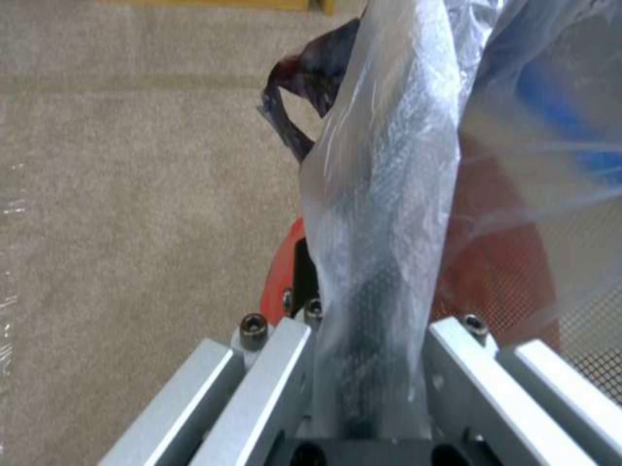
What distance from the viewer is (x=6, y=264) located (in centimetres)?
43.6

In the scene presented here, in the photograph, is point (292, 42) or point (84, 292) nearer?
point (84, 292)

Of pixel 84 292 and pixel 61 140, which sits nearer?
pixel 84 292

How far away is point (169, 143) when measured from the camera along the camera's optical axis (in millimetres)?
602

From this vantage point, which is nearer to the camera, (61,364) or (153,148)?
(61,364)

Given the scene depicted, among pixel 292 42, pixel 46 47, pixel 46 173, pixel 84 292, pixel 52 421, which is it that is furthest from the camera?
pixel 292 42

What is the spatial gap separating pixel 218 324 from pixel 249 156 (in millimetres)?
274

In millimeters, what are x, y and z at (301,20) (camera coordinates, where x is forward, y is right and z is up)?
(940, -28, 474)

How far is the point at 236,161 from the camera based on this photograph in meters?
0.62

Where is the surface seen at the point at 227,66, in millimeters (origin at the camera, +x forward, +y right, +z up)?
(755, -199, 298)

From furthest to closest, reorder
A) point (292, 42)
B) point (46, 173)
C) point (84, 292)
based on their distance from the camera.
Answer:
point (292, 42)
point (46, 173)
point (84, 292)

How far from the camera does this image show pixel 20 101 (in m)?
0.57

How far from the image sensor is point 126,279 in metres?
0.46

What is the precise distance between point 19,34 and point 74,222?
0.41 m

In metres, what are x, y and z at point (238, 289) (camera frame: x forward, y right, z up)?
(0.499, -0.115, -0.068)

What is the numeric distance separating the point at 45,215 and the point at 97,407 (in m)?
0.25

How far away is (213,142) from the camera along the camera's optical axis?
2.067 ft

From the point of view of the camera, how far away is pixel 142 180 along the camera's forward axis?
0.55 meters

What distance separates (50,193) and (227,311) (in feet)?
1.05

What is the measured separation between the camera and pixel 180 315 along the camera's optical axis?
0.46m

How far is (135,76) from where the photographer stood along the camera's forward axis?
665mm

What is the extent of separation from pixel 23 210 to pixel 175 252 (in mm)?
228

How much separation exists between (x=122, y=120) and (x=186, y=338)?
14.38 inches
